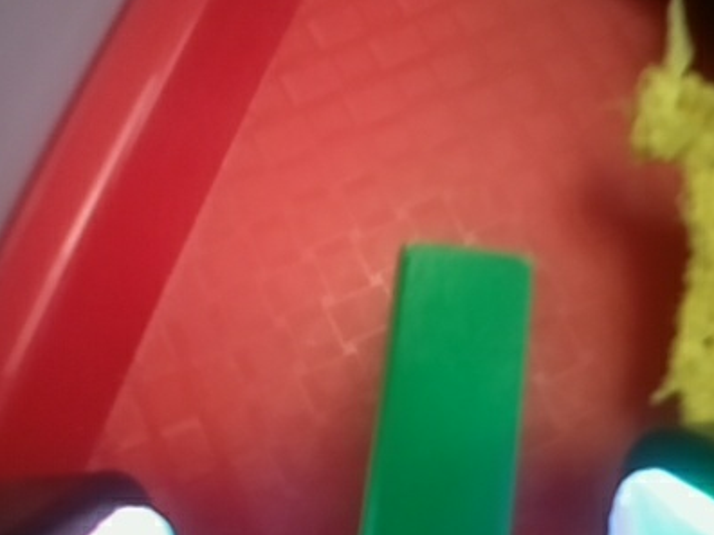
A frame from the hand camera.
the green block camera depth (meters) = 0.062
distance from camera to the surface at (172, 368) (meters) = 0.092
